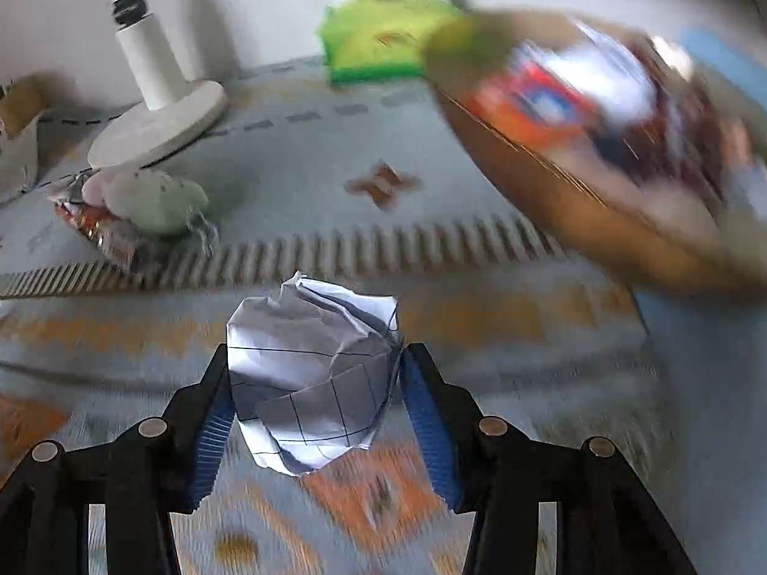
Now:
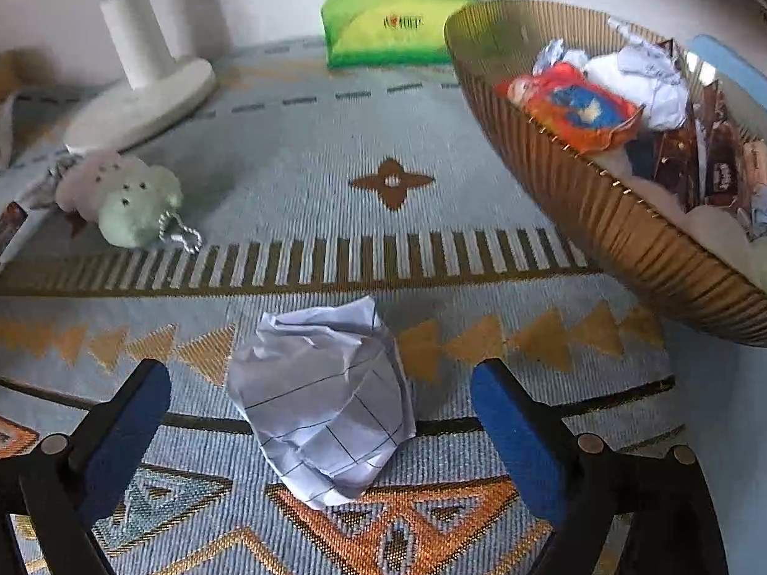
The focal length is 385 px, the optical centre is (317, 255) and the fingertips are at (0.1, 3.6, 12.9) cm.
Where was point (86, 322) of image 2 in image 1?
[113, 318]
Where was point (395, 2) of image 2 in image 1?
[387, 20]
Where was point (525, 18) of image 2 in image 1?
[504, 29]
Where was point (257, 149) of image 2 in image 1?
[265, 162]
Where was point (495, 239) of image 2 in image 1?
[475, 231]
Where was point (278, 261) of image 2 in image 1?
[283, 258]
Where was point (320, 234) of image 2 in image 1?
[320, 233]
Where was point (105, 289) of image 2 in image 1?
[131, 289]
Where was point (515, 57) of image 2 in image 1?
[494, 66]
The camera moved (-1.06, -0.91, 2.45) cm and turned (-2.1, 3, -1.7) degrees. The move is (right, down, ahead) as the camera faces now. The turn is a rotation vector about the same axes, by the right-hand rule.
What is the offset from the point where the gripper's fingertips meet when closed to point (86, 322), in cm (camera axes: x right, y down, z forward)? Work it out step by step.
Match in image 1: (113, 318)
Lens distortion: too large to triangulate
Depth by eye ~ 16.7 cm
Right of the camera ~ -11.7 cm
Down from the camera ~ 3.4 cm
Offset = (right, down, depth) - fingertips = (-11.7, 3.4, 16.7) - (0.1, 3.6, 12.9) = (-11.8, -0.2, 3.8) cm
Between the fingers? no
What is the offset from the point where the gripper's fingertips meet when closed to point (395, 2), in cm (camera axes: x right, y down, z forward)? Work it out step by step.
Match in image 1: (387, 20)
Lens distortion: too large to triangulate
Depth by eye ~ 24.5 cm
Right of the camera ~ 6.1 cm
Down from the camera ~ -19.5 cm
Offset = (right, down, depth) - fingertips = (6.1, -19.5, 24.5) - (0.1, 3.6, 12.9) = (6.0, -23.1, 11.6) cm
Between the fingers? no
